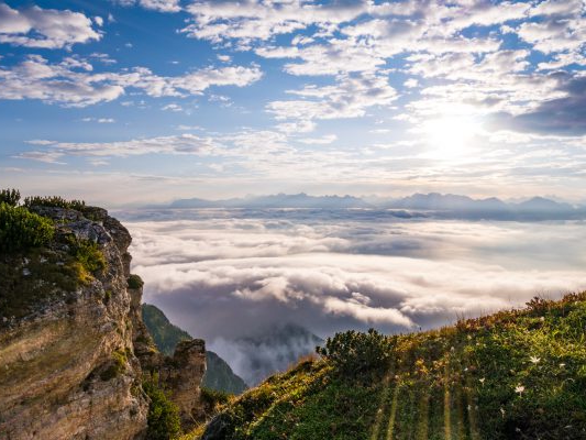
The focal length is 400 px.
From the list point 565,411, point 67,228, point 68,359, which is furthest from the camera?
point 67,228

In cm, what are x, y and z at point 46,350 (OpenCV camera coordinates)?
(-965, 511, 1589)

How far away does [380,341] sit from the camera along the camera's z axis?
13969 millimetres

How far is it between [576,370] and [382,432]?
16.6 ft

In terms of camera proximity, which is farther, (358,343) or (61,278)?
(61,278)

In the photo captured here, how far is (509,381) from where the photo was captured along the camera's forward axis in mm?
10258

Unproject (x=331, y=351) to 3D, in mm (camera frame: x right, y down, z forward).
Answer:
(1410, 4786, 14562)

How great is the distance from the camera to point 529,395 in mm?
9437

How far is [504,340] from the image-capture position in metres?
12.4

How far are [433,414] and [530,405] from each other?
224cm

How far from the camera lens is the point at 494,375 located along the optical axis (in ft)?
35.4

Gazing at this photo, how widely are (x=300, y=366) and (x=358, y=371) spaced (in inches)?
167

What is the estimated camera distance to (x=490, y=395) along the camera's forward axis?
998 cm

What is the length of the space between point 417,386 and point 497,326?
14.8 feet

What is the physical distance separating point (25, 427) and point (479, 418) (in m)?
15.6

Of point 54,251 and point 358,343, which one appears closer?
point 358,343

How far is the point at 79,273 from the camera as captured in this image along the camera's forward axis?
60.2 feet

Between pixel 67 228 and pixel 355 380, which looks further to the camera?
pixel 67 228

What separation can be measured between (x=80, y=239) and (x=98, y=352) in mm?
6116

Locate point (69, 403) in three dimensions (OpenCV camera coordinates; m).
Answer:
(-9.16, 7.52, 16.62)

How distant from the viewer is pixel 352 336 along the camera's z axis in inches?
584

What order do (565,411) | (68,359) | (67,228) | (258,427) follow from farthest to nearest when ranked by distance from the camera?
1. (67,228)
2. (68,359)
3. (258,427)
4. (565,411)

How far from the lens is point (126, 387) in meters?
19.1
